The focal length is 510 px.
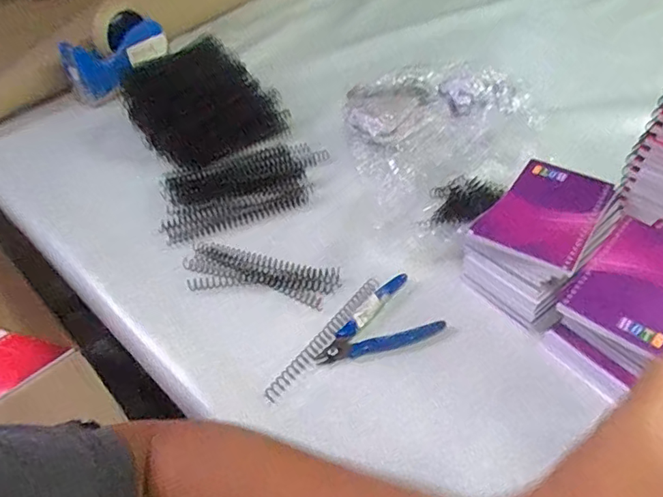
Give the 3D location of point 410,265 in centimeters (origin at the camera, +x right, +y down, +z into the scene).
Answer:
(8.0, 1.7, 51.8)

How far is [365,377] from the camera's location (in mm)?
439

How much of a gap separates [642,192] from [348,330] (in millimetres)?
294

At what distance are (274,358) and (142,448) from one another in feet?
0.59

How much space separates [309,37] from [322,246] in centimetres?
56.2

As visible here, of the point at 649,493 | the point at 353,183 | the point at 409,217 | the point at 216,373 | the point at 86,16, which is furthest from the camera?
the point at 86,16

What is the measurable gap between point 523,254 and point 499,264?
0.089 ft

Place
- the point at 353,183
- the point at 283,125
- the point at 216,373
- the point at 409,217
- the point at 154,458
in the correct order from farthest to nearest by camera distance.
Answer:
the point at 283,125, the point at 353,183, the point at 409,217, the point at 216,373, the point at 154,458

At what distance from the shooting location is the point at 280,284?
1.679 feet

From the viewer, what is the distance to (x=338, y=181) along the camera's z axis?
61.4 cm

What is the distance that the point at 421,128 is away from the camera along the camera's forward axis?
1.923ft

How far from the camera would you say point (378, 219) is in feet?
1.71

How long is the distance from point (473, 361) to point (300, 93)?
21.49 inches

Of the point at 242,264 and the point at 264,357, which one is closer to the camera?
the point at 264,357

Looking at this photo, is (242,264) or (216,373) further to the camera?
(242,264)

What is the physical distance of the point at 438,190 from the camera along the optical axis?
1.891 feet

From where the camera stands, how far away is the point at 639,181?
18.14 inches

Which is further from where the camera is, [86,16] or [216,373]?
[86,16]

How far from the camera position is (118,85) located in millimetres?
734

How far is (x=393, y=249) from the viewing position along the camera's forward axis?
0.52 m

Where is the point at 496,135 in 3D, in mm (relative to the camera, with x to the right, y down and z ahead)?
(195, -133, 604)

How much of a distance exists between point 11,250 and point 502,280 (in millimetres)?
720

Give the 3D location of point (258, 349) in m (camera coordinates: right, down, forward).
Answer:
(-0.065, 0.090, 0.454)
